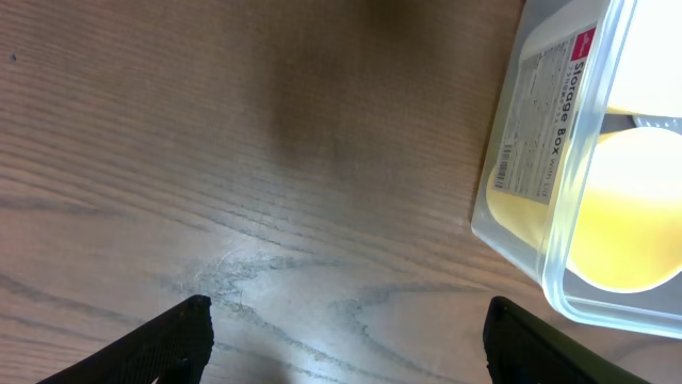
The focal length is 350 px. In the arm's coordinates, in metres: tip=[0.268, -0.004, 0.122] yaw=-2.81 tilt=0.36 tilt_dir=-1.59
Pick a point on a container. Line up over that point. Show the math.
Container: at (579, 208)
Going straight down, the gripper lands at: (322, 221)
Error right in the image ≈ 0.099 m
Error up in the image ≈ 0.024 m
Image right, in the arm's axes = (cos(yaw), sin(yaw)) = (cos(-2.81), sin(-2.81)) = (-0.946, -0.326)
Image up, in the arm's axes = (-sin(yaw), cos(yaw)) = (0.326, -0.946)
Move = error right * image right + error up * image up = 0.099 * (-0.946, -0.326) + 0.024 * (0.326, -0.946) = (-0.086, -0.055) m
Goal = tip + move = (0.268, -0.004) + (-0.086, -0.055) = (0.182, -0.059) m
Length of the move = sqrt((-0.086)^2 + (-0.055)^2) = 0.102 m
Lined up to begin with (within 0.02 m)? 0.102 >= 0.02, so no
